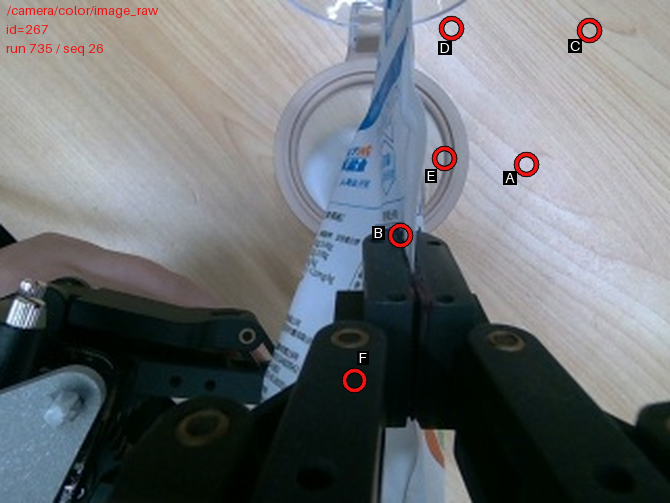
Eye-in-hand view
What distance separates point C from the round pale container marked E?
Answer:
Around 17.6 cm.
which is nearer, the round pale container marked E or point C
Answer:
The round pale container marked E.
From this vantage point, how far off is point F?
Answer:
Around 6.4 cm.
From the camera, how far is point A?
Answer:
Around 27.3 cm.
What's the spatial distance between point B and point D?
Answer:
Around 21.5 cm.
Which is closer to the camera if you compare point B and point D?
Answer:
Point B.
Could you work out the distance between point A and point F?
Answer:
Around 24.9 cm.
